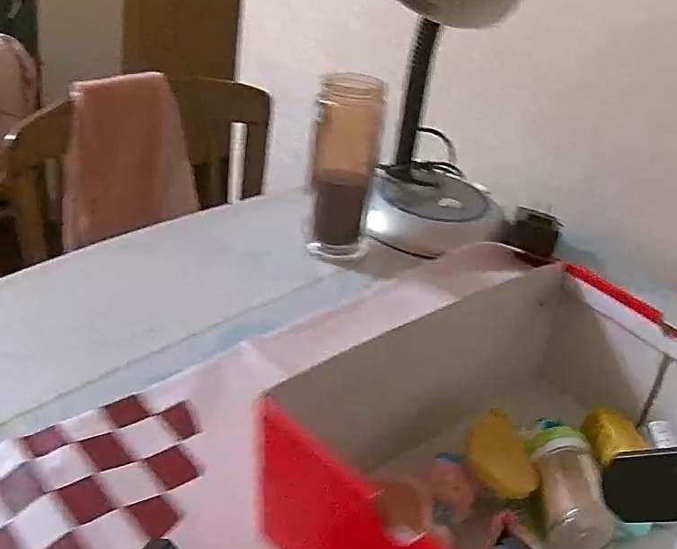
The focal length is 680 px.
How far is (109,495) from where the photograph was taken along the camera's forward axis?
1.250 ft

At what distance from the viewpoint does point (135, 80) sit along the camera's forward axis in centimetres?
98.4

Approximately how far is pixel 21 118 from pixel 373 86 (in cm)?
150.2

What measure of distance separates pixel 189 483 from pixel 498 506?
0.639 feet

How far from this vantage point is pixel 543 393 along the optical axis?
1.690 ft

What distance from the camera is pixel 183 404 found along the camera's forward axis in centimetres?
46.8

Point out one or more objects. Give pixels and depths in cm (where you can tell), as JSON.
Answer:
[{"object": "pink toy", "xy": [423, 502], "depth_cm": 35.2}, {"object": "small clear bottle", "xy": [568, 493]}, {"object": "small black adapter", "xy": [536, 231], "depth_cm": 69.8}]

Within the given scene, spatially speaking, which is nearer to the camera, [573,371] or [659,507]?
[659,507]

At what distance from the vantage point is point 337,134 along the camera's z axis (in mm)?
606

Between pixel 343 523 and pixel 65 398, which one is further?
pixel 65 398

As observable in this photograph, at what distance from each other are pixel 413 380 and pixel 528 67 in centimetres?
57.1

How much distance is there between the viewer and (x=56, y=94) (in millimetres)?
1979

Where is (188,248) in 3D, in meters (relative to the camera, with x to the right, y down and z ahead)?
(-0.147, -0.027, 0.657)

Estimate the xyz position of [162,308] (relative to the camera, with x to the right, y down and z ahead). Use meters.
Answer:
(-0.150, 0.026, 0.566)

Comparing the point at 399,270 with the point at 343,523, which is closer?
the point at 343,523

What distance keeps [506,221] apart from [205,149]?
0.570 m

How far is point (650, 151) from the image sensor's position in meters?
0.749

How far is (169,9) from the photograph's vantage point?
213.7 cm
